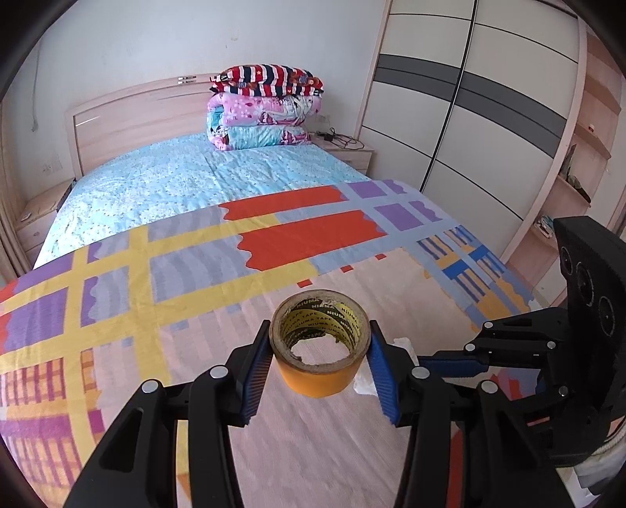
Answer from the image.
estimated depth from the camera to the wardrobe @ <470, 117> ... 116.9 cm
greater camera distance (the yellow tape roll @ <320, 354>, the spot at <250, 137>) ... the spot at <250, 137>
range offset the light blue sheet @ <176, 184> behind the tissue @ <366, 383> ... 67.1 cm
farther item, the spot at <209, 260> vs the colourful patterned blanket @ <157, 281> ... the spot at <209, 260>
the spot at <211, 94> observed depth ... 117.8 cm
